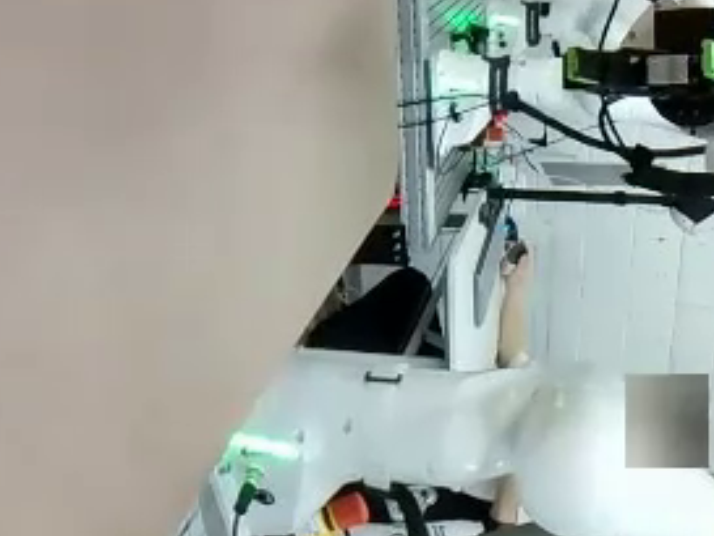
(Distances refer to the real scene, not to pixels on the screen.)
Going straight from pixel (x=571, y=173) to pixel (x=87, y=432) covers 2443 mm.
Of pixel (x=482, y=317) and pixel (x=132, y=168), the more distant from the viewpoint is pixel (x=482, y=317).
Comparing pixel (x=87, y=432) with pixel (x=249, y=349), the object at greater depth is pixel (x=249, y=349).
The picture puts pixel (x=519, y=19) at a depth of 2441 mm.
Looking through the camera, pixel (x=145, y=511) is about 472 mm away.
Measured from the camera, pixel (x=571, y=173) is 2713 mm away.
